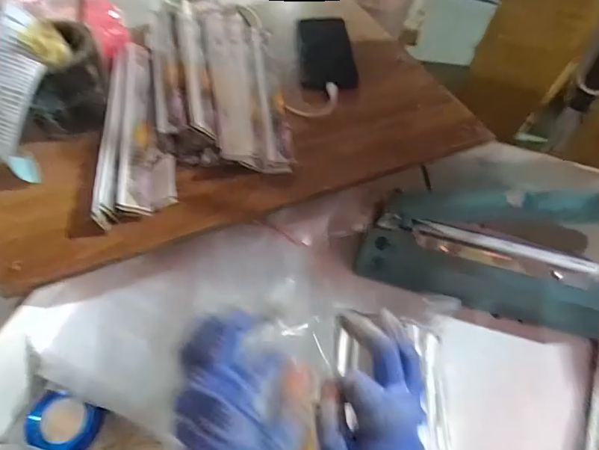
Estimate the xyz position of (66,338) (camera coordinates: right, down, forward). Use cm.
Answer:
(-23.7, 11.5, 43.8)

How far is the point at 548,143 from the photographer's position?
0.797 metres

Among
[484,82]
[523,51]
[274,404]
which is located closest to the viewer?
[274,404]

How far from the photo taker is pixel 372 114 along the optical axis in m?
0.537

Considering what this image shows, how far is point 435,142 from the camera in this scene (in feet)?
1.674

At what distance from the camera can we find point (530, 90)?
1289mm

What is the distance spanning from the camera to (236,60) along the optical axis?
0.562m

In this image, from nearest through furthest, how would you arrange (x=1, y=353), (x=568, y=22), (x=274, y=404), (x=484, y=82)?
1. (x=274, y=404)
2. (x=1, y=353)
3. (x=568, y=22)
4. (x=484, y=82)

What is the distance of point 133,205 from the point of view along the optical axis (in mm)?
422

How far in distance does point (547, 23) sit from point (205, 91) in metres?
1.140

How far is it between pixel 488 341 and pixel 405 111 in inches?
11.84

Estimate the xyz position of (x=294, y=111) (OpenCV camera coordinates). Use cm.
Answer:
(-0.6, -14.1, 53.6)

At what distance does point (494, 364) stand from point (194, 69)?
50.2 centimetres

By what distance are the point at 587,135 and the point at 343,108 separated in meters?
1.043

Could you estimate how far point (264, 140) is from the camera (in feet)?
1.606

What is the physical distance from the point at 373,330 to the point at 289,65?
0.410 metres

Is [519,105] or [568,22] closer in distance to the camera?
[568,22]

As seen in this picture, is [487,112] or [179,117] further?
[487,112]

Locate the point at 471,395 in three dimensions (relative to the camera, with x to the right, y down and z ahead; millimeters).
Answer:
(191, 190, 479)

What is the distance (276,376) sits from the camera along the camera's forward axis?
28.3 centimetres

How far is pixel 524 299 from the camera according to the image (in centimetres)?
53.9

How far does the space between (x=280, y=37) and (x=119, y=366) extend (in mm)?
491

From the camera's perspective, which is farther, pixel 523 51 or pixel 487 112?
pixel 487 112
